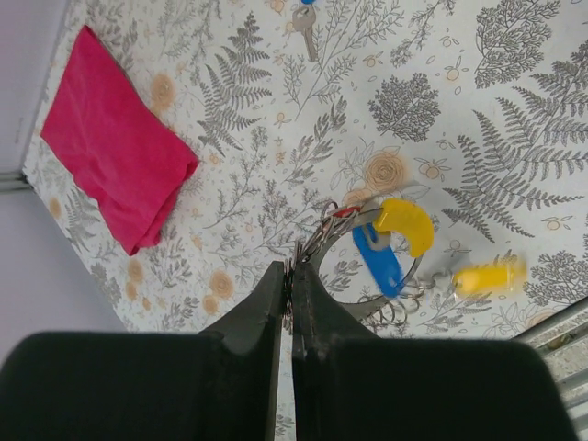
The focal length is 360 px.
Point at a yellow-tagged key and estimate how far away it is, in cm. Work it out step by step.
Position in the image: (470, 280)
Edges: (488, 266), (492, 289)
Span in the image = √((492 - 488)² + (289 - 266)²) = 23 px
Real span ≈ 2.1 cm
Depth = focal length × real span / span in the image = 360 × 2.1 / 23 = 32.9 cm
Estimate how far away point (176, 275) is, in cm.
51.4
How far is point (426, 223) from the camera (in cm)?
19.3
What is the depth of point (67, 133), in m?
0.55
